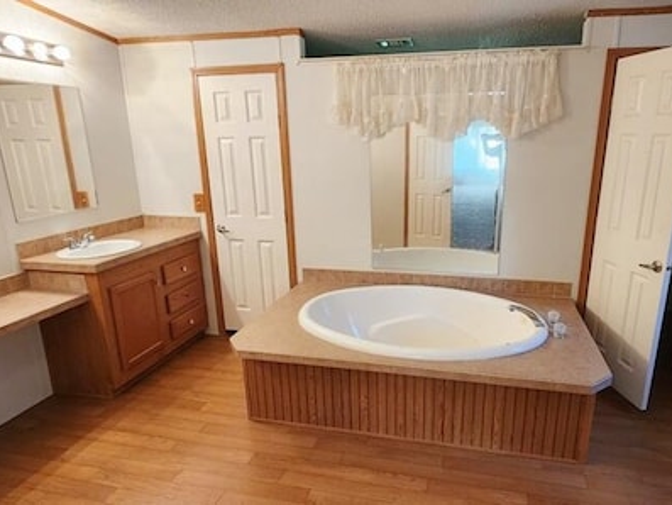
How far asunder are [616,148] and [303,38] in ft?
7.10

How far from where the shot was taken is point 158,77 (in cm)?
327

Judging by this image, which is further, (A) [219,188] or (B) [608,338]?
(A) [219,188]

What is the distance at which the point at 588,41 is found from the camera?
2.32 metres

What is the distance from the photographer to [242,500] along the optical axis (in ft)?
6.40

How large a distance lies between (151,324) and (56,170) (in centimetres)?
115

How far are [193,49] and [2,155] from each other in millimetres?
1341

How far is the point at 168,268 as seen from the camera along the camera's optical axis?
10.5 feet

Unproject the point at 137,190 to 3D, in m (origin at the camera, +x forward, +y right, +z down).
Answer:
(3.55, -1.52, -0.48)

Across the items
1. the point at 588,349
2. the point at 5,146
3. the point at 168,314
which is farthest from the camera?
the point at 168,314

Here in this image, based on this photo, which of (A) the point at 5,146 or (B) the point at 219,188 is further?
(B) the point at 219,188

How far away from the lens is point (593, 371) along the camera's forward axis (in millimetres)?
1883

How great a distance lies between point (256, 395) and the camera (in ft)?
8.12

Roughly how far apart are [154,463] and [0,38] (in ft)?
7.94

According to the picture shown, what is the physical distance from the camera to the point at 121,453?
91.4 inches

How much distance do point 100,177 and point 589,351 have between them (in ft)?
11.0

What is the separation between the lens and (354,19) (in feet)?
8.51

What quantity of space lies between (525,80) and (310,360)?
2.07 metres

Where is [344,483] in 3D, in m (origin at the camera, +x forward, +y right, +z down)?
(1.99, 0.05, 1.08)

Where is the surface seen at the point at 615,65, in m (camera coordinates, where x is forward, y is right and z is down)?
(2.30, 1.63, -1.09)

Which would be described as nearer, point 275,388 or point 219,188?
point 275,388

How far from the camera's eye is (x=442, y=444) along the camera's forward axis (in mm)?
2177

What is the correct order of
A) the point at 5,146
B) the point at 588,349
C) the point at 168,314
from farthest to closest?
the point at 168,314 > the point at 5,146 > the point at 588,349
